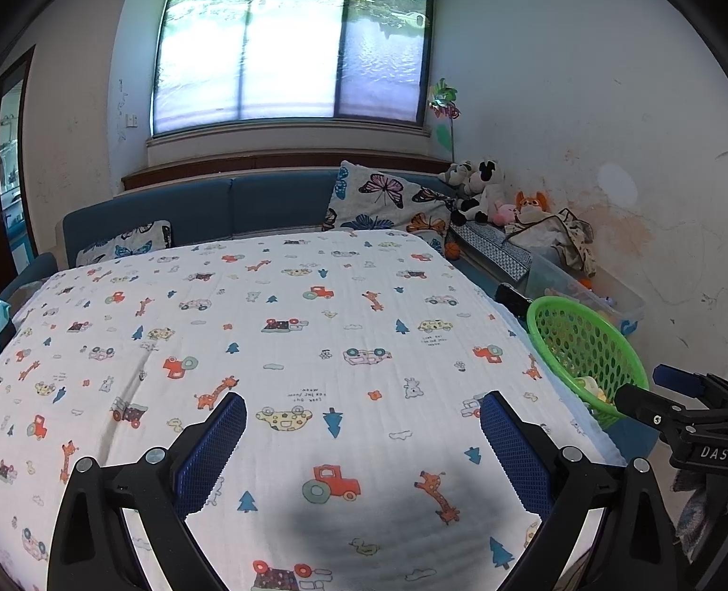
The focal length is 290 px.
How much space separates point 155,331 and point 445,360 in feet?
1.23

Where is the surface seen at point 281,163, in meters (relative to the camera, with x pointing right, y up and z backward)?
(-0.451, 0.730, -1.442)

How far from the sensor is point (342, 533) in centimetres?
15.4

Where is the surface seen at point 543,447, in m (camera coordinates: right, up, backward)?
(0.053, -0.043, -0.064)

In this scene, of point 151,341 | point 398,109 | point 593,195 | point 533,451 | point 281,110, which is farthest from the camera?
point 398,109

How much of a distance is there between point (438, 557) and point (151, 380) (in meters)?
0.32

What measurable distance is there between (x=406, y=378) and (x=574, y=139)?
1249mm

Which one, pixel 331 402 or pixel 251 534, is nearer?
pixel 251 534

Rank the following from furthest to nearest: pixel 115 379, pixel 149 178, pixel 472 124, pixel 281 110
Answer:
pixel 281 110 → pixel 472 124 → pixel 149 178 → pixel 115 379

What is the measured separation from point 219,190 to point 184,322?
1049 millimetres

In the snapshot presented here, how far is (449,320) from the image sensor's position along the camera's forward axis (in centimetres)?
39.4

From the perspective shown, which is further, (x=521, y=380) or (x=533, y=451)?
(x=521, y=380)

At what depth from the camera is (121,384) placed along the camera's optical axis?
23.3 cm

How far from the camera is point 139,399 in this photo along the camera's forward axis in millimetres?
222

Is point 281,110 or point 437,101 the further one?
point 281,110

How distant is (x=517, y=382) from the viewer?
0.29m

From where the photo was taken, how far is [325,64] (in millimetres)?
1578

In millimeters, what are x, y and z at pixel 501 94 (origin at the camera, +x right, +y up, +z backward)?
(739, 1097, -1164)

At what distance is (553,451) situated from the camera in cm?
6.2

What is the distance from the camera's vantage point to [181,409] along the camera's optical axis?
226mm

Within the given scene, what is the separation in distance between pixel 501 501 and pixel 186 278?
0.54 m

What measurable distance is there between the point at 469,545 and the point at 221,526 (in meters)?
0.18

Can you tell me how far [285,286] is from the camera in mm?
439
